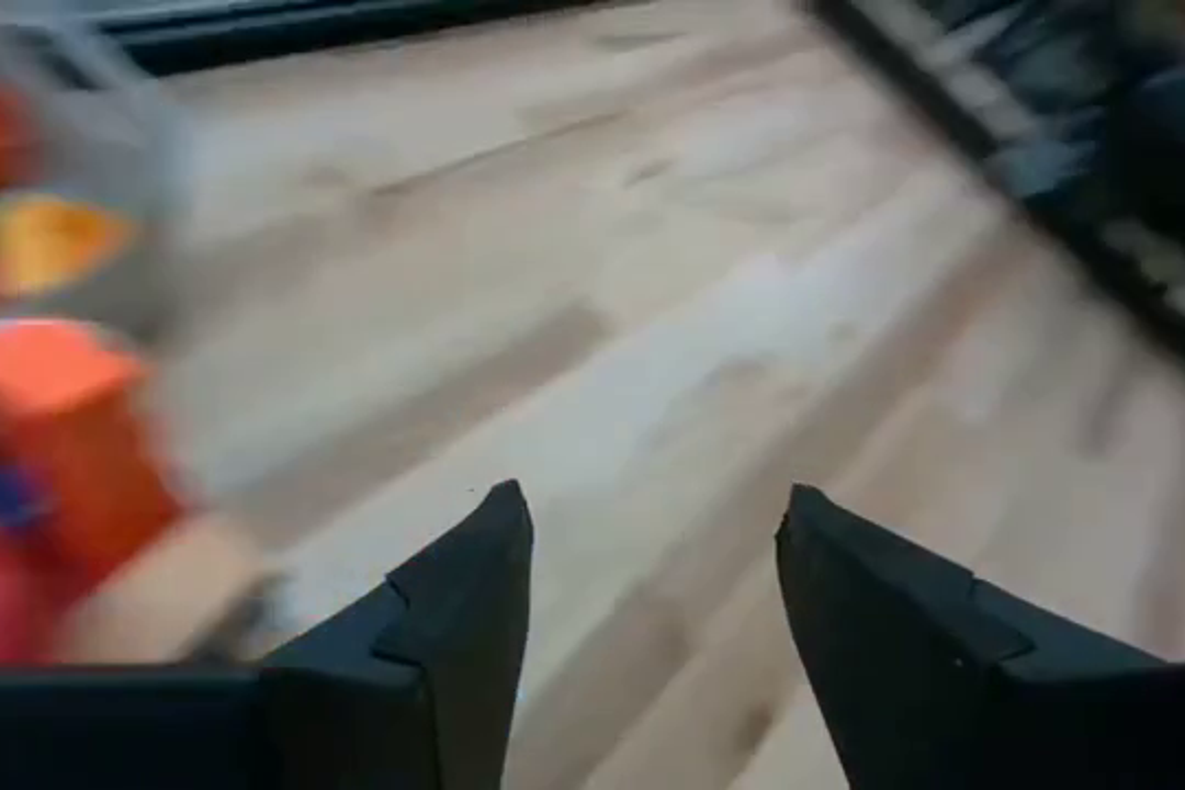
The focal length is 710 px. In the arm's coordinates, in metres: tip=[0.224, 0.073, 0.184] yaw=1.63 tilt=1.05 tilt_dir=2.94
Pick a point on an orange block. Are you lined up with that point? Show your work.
Orange block: at (44, 382)
Spot straight below the gripper: (406, 747)
Offset right in the picture ≈ -0.111 m
Offset up in the picture ≈ 0.049 m
Picture right, in the arm's axes = (cos(yaw), sin(yaw)) = (cos(1.63), sin(1.63)) = (-0.059, 0.998)
Picture up, in the arm's axes = (-sin(yaw), cos(yaw)) = (-0.998, -0.059)
Move = offset right · picture right + offset up · picture up = -0.111 · (-0.059, 0.998) + 0.049 · (-0.998, -0.059) = (-0.042, -0.114) m
Goal = tip + move = (0.224, 0.073) + (-0.042, -0.114) = (0.182, -0.041) m
Distance to move = √((-0.042)² + (-0.114)²) = 0.121 m
Lined up (within 0.02 m)? 0.121 ≥ 0.02, so no
